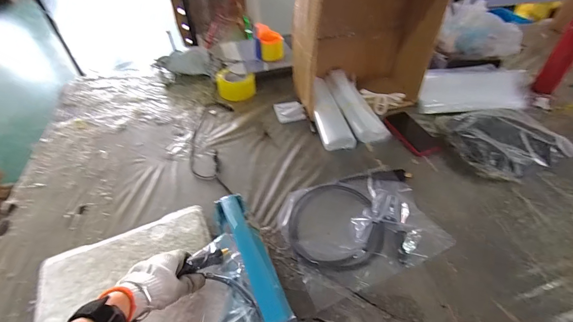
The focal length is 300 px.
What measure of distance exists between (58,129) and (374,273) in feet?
3.05

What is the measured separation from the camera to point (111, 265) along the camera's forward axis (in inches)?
20.72

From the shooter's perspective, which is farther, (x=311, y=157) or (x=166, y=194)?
(x=311, y=157)

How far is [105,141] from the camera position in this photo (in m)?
0.85

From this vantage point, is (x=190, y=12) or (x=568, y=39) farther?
(x=190, y=12)

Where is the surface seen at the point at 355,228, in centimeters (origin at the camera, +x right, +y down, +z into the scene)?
(14.1, 13.8, 62.0)

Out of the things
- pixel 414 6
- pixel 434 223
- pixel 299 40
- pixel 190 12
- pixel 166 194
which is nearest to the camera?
pixel 434 223

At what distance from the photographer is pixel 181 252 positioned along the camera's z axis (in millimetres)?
466

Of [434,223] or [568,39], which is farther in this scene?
[568,39]

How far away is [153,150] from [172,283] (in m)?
0.49

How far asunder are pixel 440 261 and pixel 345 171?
0.917 ft

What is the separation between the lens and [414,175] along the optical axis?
0.73 meters

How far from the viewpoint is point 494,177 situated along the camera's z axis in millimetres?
705

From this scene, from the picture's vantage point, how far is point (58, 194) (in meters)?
0.71

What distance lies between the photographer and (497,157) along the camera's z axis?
0.72m

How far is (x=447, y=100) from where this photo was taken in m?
0.94

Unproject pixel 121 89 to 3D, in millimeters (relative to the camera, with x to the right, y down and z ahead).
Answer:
(-563, -242, 1033)

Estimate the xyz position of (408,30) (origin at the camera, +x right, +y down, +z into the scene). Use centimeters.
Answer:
(36.7, -39.0, 90.9)

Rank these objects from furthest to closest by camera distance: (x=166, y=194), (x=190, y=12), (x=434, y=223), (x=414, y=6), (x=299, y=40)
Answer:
(x=190, y=12)
(x=414, y=6)
(x=299, y=40)
(x=166, y=194)
(x=434, y=223)

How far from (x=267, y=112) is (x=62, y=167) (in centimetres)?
56.2

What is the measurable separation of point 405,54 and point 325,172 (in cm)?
48.0

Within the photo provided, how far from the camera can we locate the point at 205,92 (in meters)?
1.01

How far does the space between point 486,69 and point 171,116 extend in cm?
99.0
